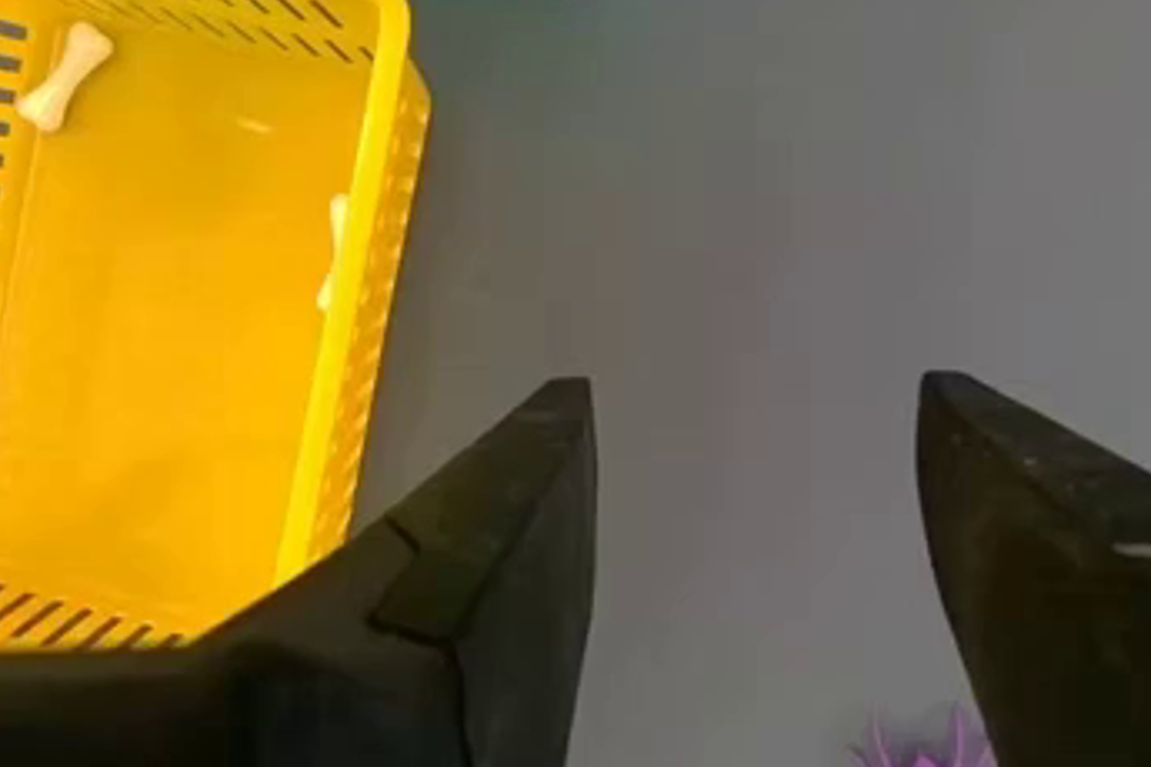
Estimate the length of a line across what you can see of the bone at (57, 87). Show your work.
Physical size: about 2.5 cm
Edge pixels: (30, 126), (98, 31)
Apparent size = sqrt((98 - 30)^2 + (126 - 31)^2) = 117 px
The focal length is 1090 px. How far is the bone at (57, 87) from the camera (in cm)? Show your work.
Depth = focal length * physical size / apparent size = 1090 * 2.5 / 117 = 23.3 cm
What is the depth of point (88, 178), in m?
0.239
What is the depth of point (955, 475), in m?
0.094
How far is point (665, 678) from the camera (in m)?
0.228
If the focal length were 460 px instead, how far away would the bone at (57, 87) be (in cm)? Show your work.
Depth = focal length * physical size / apparent size = 460 * 2.5 / 117 = 9.8 cm
